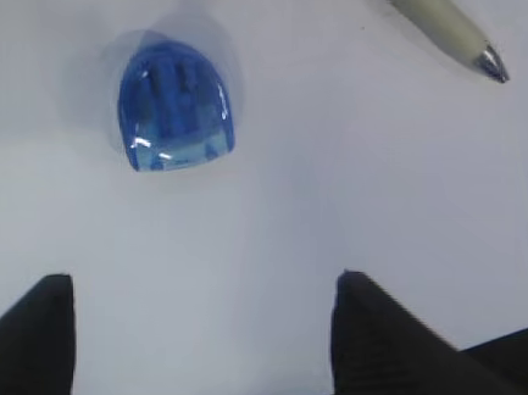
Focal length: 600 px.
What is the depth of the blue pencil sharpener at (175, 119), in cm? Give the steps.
Real size ~ 4.1 cm
Edges: (160, 41), (185, 167)
Apparent size = sqrt((185 - 160)**2 + (167 - 41)**2) = 128 px
Depth = focal length * real size / apparent size = 600 * 4.1 / 128 = 19.2 cm
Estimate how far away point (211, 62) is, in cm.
20.0
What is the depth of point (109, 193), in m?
0.214
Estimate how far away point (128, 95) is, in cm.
18.5
